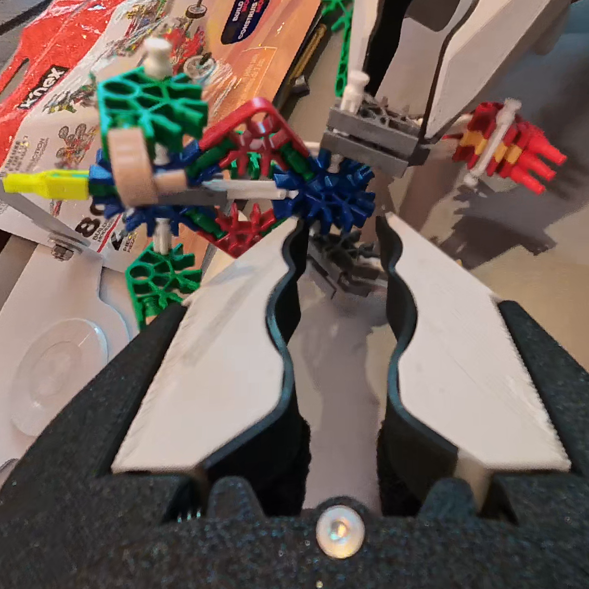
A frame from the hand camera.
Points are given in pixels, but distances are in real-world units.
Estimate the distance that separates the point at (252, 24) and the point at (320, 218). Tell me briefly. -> Roughly 21.2 cm.
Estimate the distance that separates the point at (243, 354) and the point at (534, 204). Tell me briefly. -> Roughly 15.7 cm.
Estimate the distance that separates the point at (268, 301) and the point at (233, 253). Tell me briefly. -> Roughly 6.1 cm.
